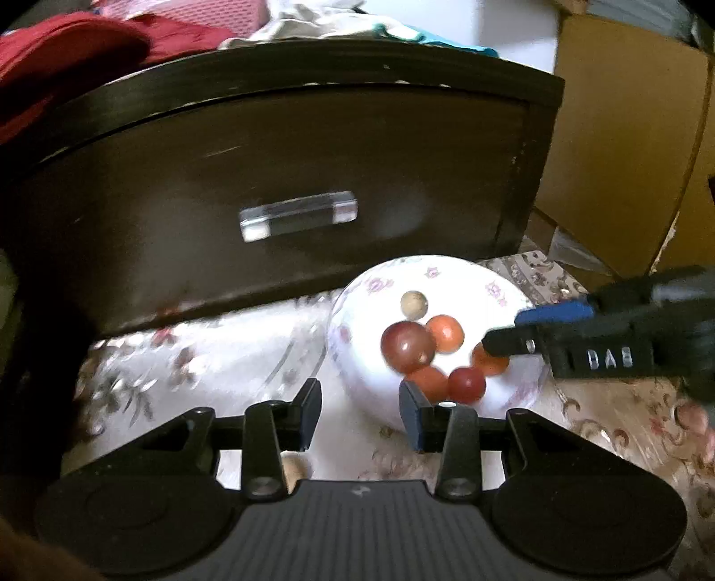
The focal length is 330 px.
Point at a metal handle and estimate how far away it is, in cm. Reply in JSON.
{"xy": [309, 212], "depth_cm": 24.1}
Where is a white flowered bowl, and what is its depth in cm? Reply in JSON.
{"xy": [460, 289], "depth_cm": 30.3}
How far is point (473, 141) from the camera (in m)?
0.259
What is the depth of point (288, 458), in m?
0.208
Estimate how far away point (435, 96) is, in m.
0.218
